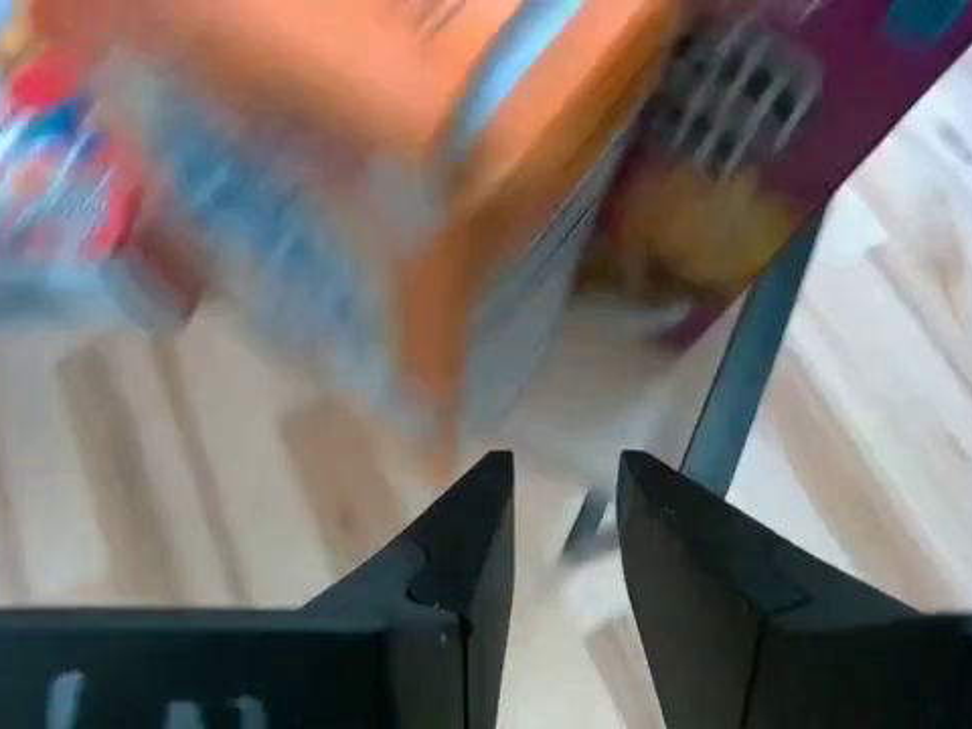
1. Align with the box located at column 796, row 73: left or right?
Right
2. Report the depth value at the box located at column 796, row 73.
4 inches
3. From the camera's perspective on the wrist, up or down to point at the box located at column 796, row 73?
Up
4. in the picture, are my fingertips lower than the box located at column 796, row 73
Yes
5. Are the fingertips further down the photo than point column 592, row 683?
No
